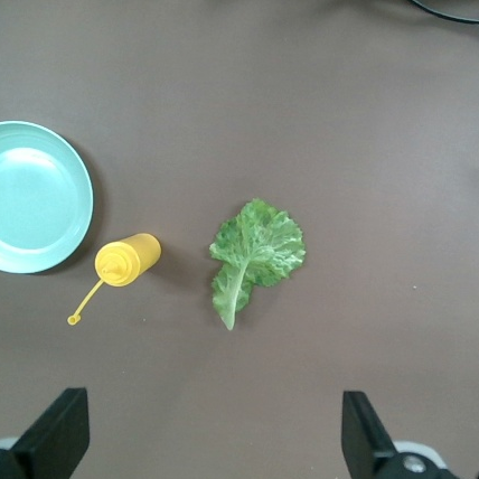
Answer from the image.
(1) What translation, in metres, carries the fingertip point onto the yellow squeeze bottle? Express it along the camera axes: x right, y down, z forward.
Solution: (-0.117, -0.044, 0.286)
(2) How is the green lettuce leaf positioned relative to the camera? Give its x, y, z in metres, where the axes are x right, y down, z forward.
Solution: (0.015, 0.001, 0.578)
